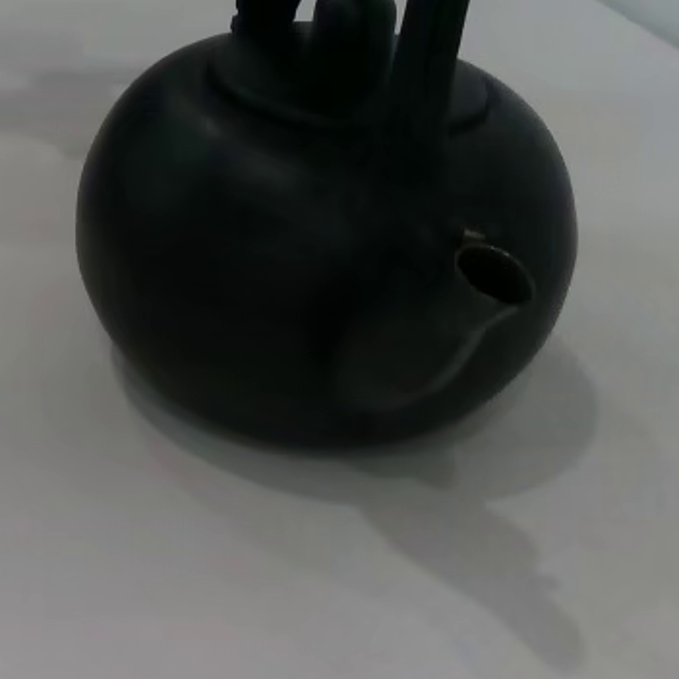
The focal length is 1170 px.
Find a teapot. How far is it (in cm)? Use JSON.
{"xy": [329, 217], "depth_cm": 25.6}
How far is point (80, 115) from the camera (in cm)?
47.0
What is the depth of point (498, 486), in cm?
29.7
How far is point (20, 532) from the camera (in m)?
0.268
